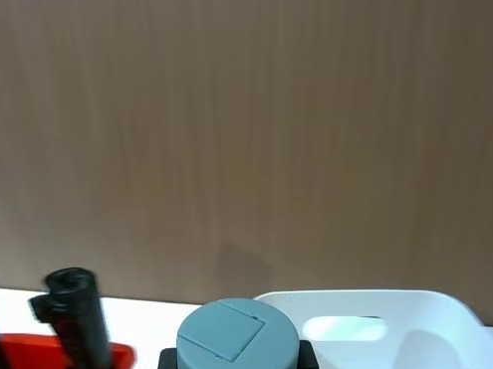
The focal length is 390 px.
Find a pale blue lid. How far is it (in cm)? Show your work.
Location: (236, 343)
Endpoints: (177, 359), (297, 359)
Apparent size = 297 - 177 = 120 px
True size: about 4.2 cm
Distance from the camera = focal length * true size / apparent size = 390 * 4.2 / 120 = 13.7 cm
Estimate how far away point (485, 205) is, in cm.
41.1
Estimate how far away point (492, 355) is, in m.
0.301
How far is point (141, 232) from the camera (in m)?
0.511
